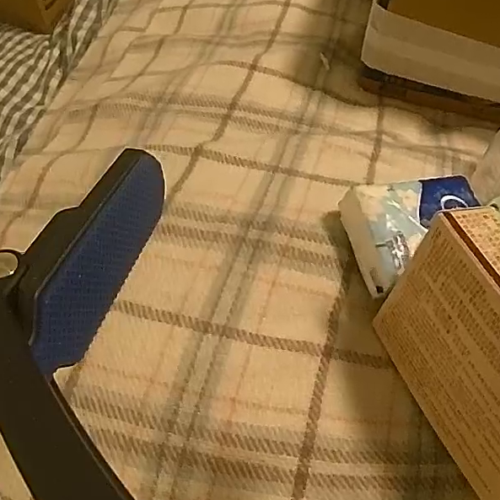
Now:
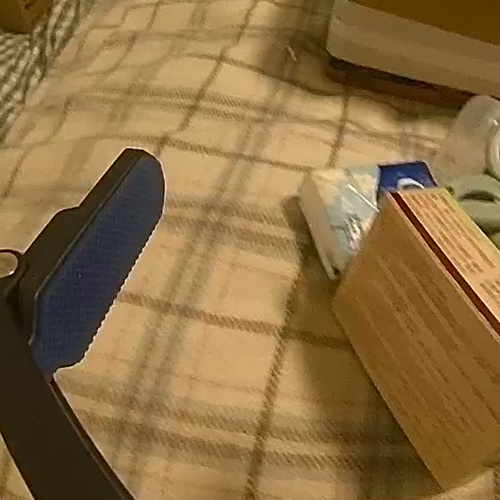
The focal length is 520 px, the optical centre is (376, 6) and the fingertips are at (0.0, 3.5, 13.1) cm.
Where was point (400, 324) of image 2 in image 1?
[448, 344]
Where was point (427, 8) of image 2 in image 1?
[465, 19]
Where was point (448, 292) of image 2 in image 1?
out of view
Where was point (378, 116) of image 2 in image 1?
[413, 128]
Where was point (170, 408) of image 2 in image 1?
[212, 431]
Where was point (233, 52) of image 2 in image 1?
[265, 60]
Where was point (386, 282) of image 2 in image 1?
[435, 302]
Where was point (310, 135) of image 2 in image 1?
[347, 147]
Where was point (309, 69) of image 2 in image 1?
[342, 78]
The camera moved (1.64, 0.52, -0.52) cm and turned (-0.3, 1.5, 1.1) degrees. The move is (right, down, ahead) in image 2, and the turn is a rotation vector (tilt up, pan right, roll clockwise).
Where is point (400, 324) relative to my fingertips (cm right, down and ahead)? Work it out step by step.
Same point in image 1: (448, 344)
Lens distortion: too large to triangulate
Depth ~ 16.7 cm
Right of the camera ~ 0.9 cm
Down from the camera ~ 11.8 cm
From the fingertips = (right, down, depth) - fingertips = (0.9, 11.8, 16.7) - (0.0, 3.5, 13.1) = (0.9, 8.3, 3.6) cm
Between the fingers? no
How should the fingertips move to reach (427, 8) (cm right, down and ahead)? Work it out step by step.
Same point in image 1: (465, 19)
Lens distortion: too large to triangulate
Depth ~ 33.9 cm
Right of the camera = (x - centre x) * depth / focal length = (427 - 376) * 33.9 / 520 = 3.3 cm
Down from the camera = (y - centre y) * depth / focal length = (8 - 6) * 33.9 / 520 = 0.1 cm
From the fingertips = (right, down, depth) - fingertips = (3.3, 0.1, 33.9) - (0.0, 3.5, 13.1) = (3.3, -3.4, 20.8) cm
Between the fingers? no
